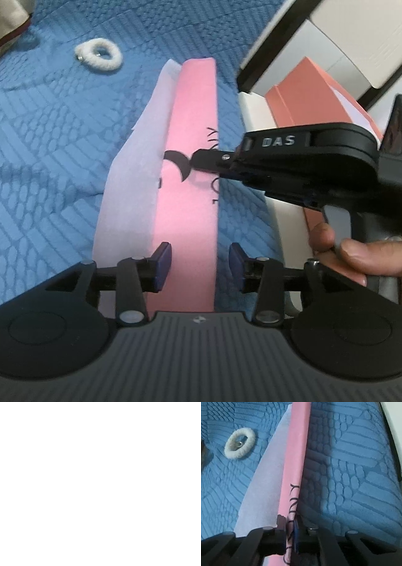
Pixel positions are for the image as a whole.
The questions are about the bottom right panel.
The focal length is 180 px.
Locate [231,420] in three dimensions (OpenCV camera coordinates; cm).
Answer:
(-13.9, -12.8, 33.0)

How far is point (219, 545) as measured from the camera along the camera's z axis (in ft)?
0.234

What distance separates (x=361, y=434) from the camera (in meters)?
0.196

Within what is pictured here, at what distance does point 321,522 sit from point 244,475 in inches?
6.22

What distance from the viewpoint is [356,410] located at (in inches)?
8.43

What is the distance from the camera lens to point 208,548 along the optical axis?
0.228 ft

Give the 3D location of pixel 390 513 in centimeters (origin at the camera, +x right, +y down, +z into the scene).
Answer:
(8.1, 2.6, 14.9)

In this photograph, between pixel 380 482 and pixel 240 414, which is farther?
pixel 240 414

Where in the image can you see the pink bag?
(297, 440)

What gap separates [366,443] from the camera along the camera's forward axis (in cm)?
18.9

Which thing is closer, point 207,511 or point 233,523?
point 233,523

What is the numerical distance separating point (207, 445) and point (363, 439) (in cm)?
34.9

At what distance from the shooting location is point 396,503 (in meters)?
0.151

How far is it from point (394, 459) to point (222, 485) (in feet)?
0.898

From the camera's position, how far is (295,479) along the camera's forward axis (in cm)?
14.9

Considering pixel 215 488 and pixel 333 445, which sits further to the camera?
pixel 215 488

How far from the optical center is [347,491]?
180mm

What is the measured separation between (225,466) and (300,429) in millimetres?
214
